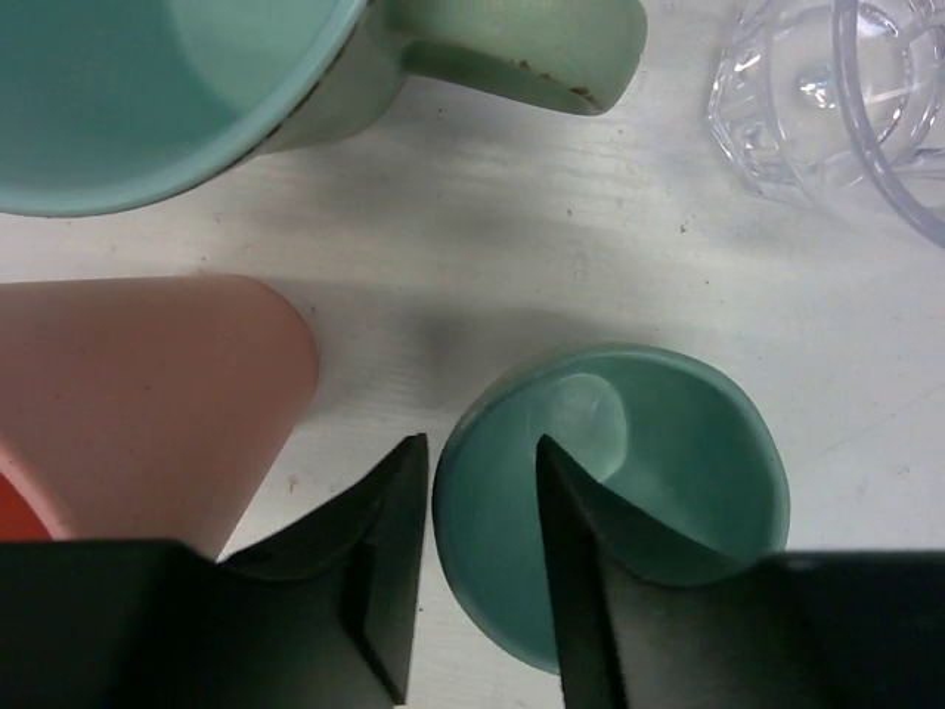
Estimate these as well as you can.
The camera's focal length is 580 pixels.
Question: In this photo, which way should my eyes move to go from the smaller teal cup near 654,421 to the teal mug near 136,99, left or right?
Answer: Left.

Question: After rotating the frame by 180°, which direction from the teal mug near 136,99, left or right, would you look to find the smaller teal cup near 654,421?
Answer: Left.

Question: Rotating the picture 90 degrees counterclockwise, which would sit farther right, the teal mug near 136,99 or the smaller teal cup near 654,421?
Answer: The smaller teal cup.

